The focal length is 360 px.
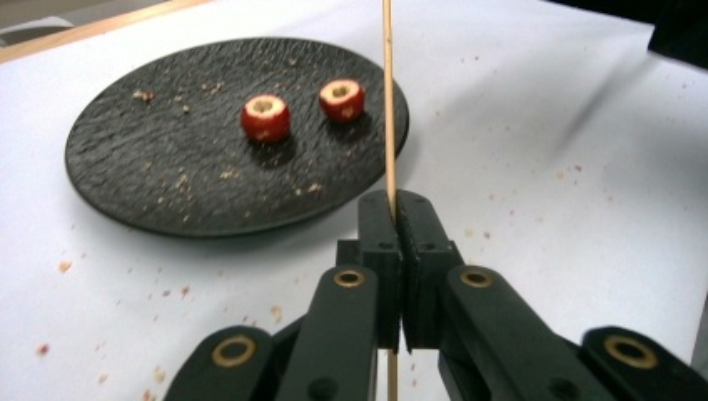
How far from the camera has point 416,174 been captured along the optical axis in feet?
0.746

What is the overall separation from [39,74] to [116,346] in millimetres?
277

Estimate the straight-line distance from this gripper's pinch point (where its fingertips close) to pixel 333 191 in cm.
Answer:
8.0

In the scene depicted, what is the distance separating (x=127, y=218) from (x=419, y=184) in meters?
0.157

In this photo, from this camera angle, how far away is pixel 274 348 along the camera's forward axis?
0.197 feet

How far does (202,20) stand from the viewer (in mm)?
378

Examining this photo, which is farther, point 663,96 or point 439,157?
point 663,96

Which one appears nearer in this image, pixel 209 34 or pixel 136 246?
pixel 136 246

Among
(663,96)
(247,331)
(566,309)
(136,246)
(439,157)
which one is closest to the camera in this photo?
(247,331)

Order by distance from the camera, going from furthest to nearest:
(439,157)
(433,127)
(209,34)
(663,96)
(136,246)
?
1. (209,34)
2. (663,96)
3. (433,127)
4. (439,157)
5. (136,246)

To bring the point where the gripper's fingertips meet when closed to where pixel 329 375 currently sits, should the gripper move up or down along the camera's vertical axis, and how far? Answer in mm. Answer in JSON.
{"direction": "down", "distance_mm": 16}

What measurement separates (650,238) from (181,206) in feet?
0.819

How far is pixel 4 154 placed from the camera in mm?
235

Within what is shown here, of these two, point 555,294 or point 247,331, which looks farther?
point 555,294

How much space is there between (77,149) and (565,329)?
270 mm

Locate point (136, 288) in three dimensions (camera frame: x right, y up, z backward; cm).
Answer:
(-10.4, -4.2, -17.2)

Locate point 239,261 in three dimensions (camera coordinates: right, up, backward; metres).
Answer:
(-0.058, -0.031, -0.183)

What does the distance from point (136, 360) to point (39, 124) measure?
0.687ft

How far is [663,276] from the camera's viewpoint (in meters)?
0.179

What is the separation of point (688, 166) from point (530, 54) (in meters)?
0.164

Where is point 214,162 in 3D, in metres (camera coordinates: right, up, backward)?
(-0.084, 0.023, -0.217)

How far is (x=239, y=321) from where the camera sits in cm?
16.1

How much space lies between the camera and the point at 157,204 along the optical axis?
0.184 m

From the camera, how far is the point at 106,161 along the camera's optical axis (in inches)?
8.08

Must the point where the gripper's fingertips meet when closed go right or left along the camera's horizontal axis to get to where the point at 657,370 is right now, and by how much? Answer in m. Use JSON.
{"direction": "right", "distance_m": 0.035}

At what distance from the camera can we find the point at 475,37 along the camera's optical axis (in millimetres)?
362

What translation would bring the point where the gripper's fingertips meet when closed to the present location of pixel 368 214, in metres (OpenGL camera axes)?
(-0.006, 0.004, 0.018)
